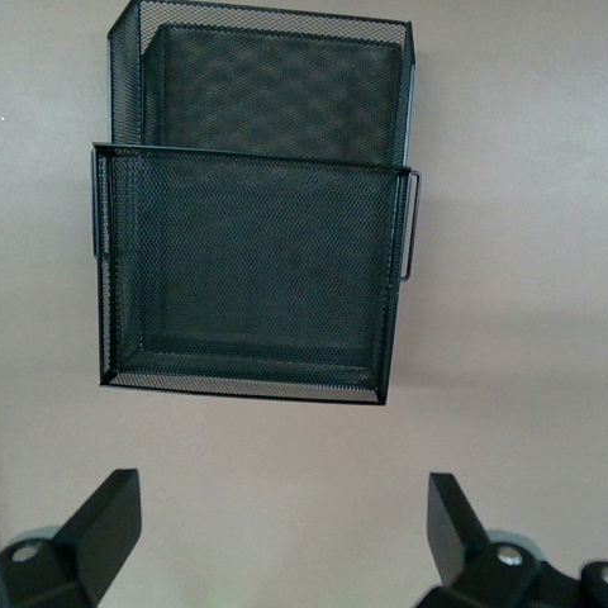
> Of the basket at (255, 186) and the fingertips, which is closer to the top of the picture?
the basket at (255, 186)
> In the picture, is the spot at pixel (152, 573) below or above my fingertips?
below
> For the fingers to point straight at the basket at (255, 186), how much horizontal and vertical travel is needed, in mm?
left 56 mm / up 144 mm
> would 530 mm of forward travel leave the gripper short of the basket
no
